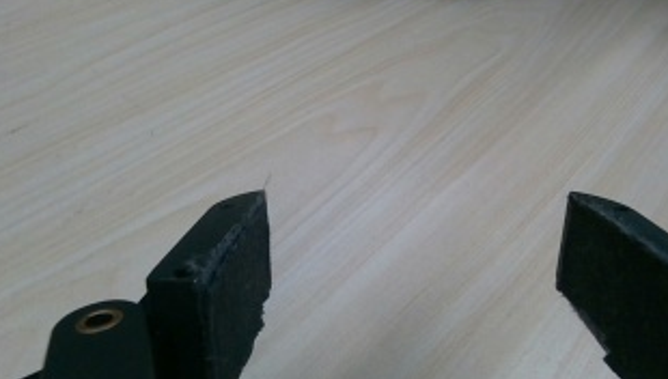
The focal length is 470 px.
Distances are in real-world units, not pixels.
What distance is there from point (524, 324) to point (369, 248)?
7.0 centimetres

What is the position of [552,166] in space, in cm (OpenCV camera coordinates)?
(11.4, -1.2, 23.4)

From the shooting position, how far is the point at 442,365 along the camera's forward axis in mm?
170

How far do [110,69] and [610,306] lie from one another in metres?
0.256

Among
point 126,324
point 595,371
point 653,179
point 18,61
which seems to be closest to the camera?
point 126,324

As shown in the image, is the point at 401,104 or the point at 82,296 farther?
the point at 401,104

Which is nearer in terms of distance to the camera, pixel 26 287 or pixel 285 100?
pixel 26 287

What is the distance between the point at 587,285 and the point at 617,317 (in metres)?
0.010

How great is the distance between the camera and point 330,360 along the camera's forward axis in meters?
0.169

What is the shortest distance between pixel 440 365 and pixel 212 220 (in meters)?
0.118

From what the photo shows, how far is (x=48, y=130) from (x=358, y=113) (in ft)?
0.483

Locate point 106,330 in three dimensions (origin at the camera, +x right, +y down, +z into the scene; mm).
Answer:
(-31, 19, 67)

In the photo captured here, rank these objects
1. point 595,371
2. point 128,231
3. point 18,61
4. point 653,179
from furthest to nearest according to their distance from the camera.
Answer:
point 18,61 → point 653,179 → point 128,231 → point 595,371

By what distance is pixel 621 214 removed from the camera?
0.084 m

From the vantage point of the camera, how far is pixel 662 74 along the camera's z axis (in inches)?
11.44

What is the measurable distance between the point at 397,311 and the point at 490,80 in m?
0.161

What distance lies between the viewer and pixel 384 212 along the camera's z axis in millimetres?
211

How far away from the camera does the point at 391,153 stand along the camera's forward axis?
23.2cm

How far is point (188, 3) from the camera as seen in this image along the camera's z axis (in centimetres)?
29.8

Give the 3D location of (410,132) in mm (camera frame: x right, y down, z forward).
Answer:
(40, -30, 242)

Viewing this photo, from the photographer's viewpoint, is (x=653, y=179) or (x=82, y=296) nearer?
(x=82, y=296)

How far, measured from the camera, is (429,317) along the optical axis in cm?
18.1

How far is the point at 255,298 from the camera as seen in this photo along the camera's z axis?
0.091 m
